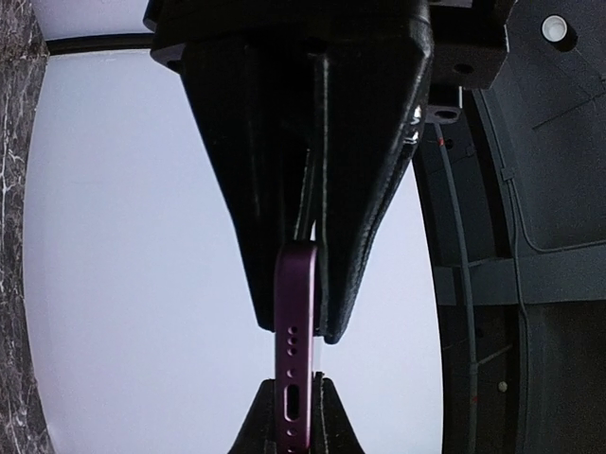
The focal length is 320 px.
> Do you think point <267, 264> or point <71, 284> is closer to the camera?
point <267, 264>
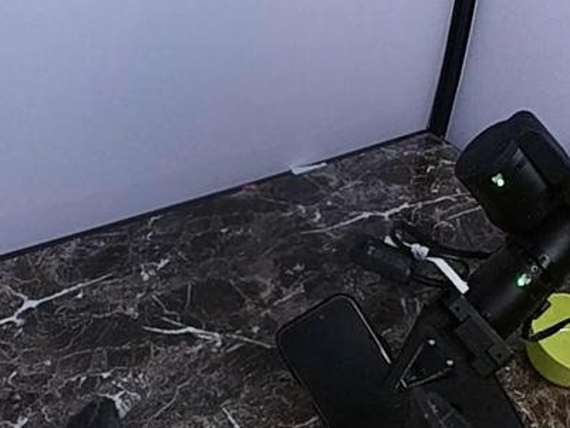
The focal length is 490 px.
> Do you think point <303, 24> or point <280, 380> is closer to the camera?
point <280, 380>
